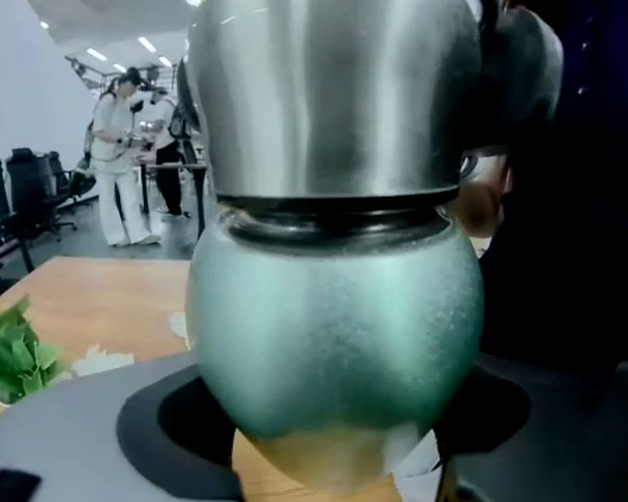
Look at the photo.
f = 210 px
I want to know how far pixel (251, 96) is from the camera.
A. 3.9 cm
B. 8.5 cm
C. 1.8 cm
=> A
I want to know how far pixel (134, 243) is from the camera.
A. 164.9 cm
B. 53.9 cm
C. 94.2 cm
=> A
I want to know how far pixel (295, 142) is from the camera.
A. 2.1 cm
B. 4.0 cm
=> B
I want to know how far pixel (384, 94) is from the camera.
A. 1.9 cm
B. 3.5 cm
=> B
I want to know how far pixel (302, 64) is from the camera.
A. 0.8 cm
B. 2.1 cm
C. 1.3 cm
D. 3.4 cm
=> D
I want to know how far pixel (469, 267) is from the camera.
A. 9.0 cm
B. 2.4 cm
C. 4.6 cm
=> C
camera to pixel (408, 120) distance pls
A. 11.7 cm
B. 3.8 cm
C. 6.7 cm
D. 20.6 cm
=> B
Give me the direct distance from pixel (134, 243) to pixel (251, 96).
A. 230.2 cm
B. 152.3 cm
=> A
